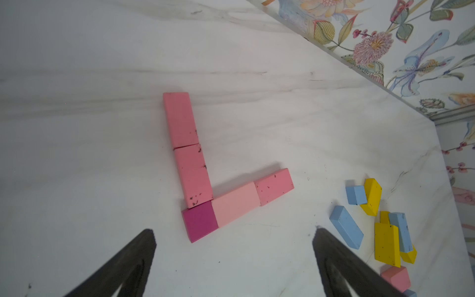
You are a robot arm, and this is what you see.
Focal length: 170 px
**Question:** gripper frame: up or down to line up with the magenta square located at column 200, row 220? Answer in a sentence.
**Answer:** In the tool frame, the vertical direction toward the magenta square located at column 200, row 220 is down.

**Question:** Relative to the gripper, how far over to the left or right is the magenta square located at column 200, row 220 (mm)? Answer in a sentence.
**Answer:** Measured sideways from the fingers, the position of the magenta square located at column 200, row 220 is 36 millimeters to the left.

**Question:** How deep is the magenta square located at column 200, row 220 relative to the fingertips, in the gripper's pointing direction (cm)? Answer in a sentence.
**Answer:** The forward distance from the fingertips along the tool axis to the magenta square located at column 200, row 220 is 5.8 centimeters.

